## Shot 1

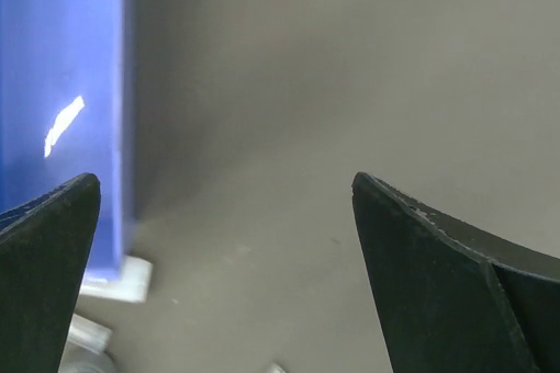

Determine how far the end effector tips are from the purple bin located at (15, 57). I estimate 152 millimeters.
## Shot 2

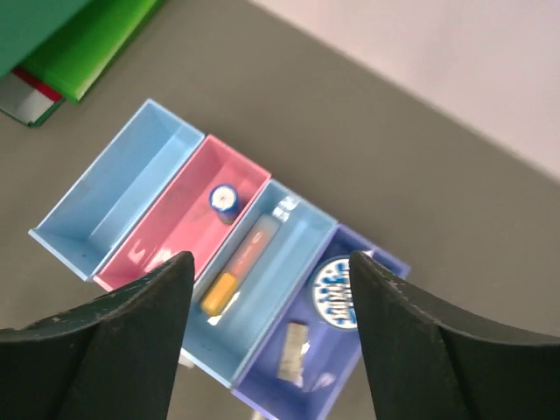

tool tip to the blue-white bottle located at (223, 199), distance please That's about 182 millimeters.
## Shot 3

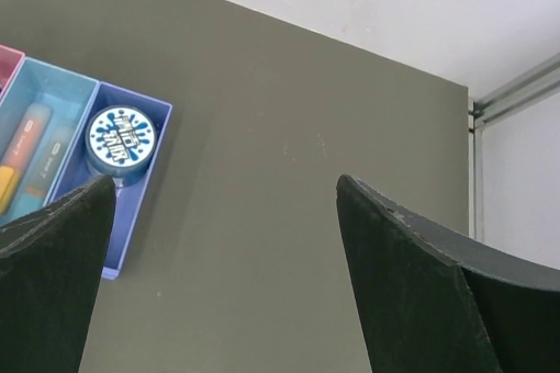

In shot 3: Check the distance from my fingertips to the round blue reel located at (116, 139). Around 272 millimeters, I'd say.
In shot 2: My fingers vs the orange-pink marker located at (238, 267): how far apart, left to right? I'd say 40 millimeters to the left.
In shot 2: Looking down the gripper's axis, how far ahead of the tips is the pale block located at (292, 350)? Something like 35 millimeters.
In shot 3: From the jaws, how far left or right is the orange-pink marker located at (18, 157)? About 214 millimeters to the left, I think.
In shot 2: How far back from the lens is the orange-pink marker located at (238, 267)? Approximately 363 millimeters.
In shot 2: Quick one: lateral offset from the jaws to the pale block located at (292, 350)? Looks like 17 millimeters to the right.
